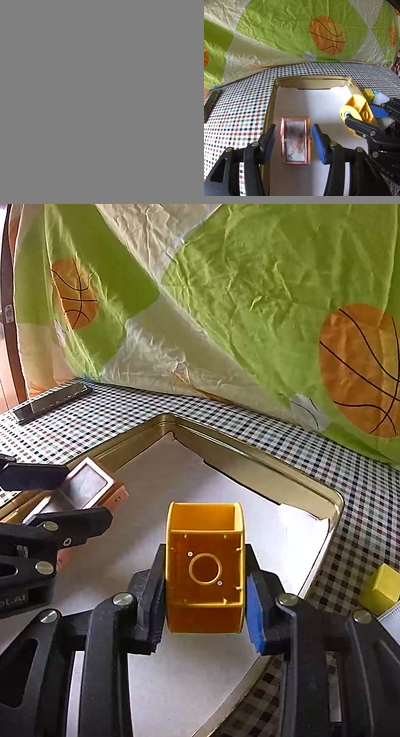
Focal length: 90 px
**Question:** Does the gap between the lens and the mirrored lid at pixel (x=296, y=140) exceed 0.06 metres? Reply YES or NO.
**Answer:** YES

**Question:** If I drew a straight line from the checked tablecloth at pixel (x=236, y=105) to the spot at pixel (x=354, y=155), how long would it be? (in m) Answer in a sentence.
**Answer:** A string stretched from the checked tablecloth at pixel (x=236, y=105) to the spot at pixel (x=354, y=155) would measure 0.286 metres.

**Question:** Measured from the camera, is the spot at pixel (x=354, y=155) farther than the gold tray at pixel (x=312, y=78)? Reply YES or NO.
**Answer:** NO

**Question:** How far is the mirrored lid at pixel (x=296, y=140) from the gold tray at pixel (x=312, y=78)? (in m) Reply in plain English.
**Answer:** Straight-line distance, the mirrored lid at pixel (x=296, y=140) to the gold tray at pixel (x=312, y=78): 0.166 metres.

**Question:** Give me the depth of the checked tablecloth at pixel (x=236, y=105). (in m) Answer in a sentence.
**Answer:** The checked tablecloth at pixel (x=236, y=105) lies at roughly 0.218 metres from the camera.

